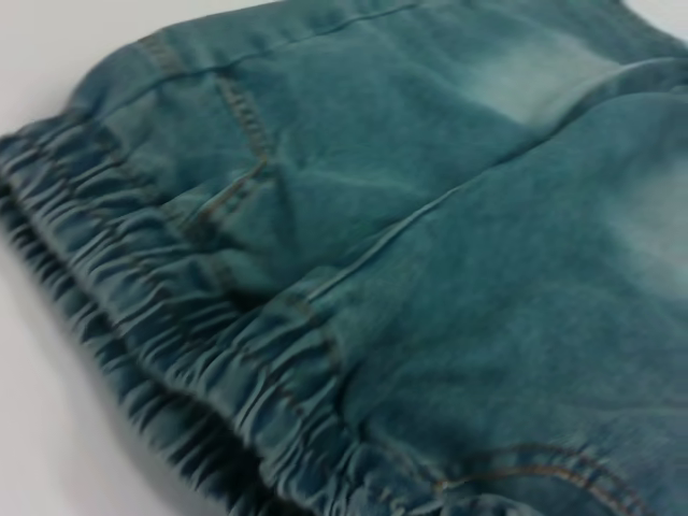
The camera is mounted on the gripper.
**Question:** Estimate the camera's range to the spot at column 68, row 461.
A) 0.413 meters B) 0.888 meters C) 0.090 meters D) 0.193 meters
**Answer:** D

**Question:** How far would I have to move to get from the spot at column 247, row 55 to the spot at column 241, row 352 in a straight line?
A) 0.151 meters B) 0.238 meters C) 0.061 meters D) 0.096 meters
**Answer:** A

**Question:** Camera distance of the spot at column 247, row 55?
A) 0.294 meters B) 0.862 meters C) 0.503 meters
**Answer:** A

**Question:** How far does the camera sit from the spot at column 24, row 97?
A) 0.435 meters B) 0.167 meters C) 0.270 meters D) 0.104 meters
**Answer:** C

**Question:** Tell me how far into the scene the spot at column 484, row 69 sits, measured from the camera.
A) 1.651 meters B) 0.370 meters C) 0.781 meters
**Answer:** B

**Question:** What is the Euclidean distance between the spot at column 484, row 69 and the spot at column 68, row 461?
A) 0.202 meters B) 0.421 meters C) 0.291 meters
**Answer:** C

**Question:** What's the depth of the spot at column 241, row 352 in this frame?
A) 1.476 meters B) 0.202 meters C) 0.393 meters D) 0.761 meters
**Answer:** B

**Question:** Estimate how far the spot at column 24, row 97 lies from the spot at column 359, row 135 in the physical scene.
A) 0.141 meters B) 0.212 meters
**Answer:** A

